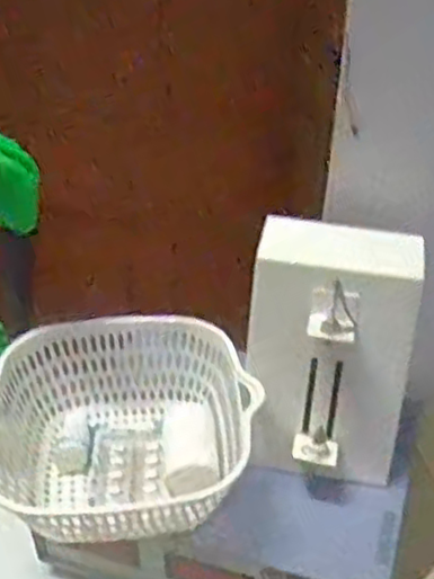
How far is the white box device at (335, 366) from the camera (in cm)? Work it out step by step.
Opposite edges: (349, 225), (315, 473)
Physical size ≈ 17.5 cm
Size in pixels = √((349 - 315)² + (473 - 225)²) = 250 px
Focal length ≈ 770 px
Depth = focal length × physical size / size in pixels = 770 × 17.5 / 250 = 53.9 cm
